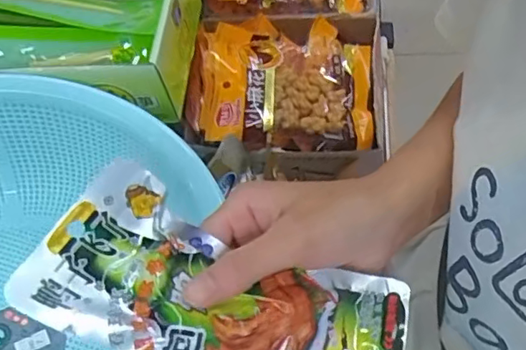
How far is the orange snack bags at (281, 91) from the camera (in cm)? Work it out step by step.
Edge pixels: (190, 82), (372, 82)
Physical size ≈ 17.8 cm
Size in pixels = 372 − 190 = 182 px
Focal length ≈ 560 px
Depth = focal length × physical size / size in pixels = 560 × 17.8 / 182 = 54.8 cm
